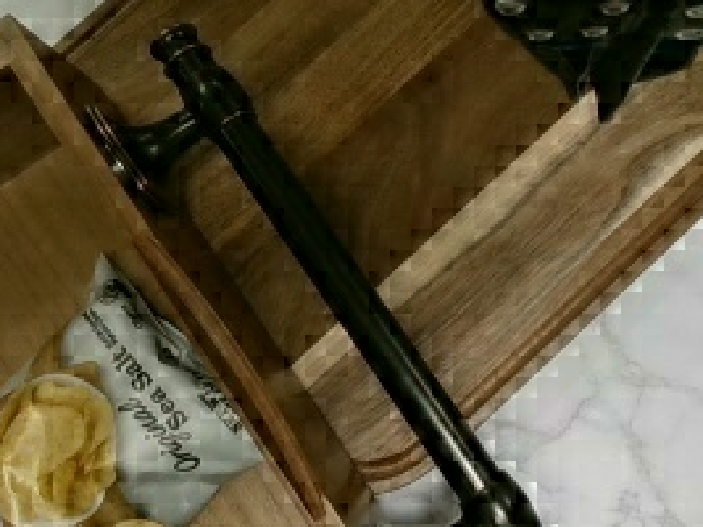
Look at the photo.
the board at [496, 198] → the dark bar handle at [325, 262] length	11.7 cm.
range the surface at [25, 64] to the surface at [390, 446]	25.0 cm.
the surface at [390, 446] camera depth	42.8 cm.
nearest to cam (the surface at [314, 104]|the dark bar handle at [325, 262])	The dark bar handle at [325, 262].
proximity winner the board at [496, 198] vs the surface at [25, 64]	The surface at [25, 64].
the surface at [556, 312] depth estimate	42.5 cm.
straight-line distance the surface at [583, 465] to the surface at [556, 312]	8.3 cm.
